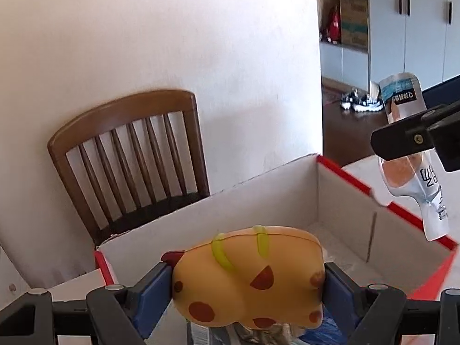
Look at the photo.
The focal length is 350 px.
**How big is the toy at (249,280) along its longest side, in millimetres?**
It's 62 mm long.

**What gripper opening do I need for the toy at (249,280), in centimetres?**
My estimate is 4.2 cm.

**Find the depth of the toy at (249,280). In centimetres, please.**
Roughly 13.5 cm.

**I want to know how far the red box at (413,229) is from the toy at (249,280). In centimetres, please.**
Roughly 24.1 cm in a straight line.

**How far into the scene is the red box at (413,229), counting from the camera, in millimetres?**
313 mm, roughly.

